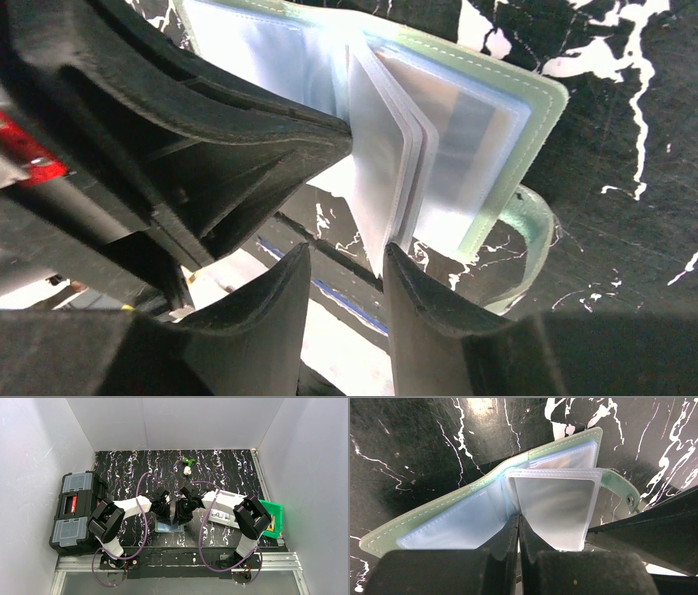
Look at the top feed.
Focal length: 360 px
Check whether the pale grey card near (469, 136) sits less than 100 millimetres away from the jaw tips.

Yes

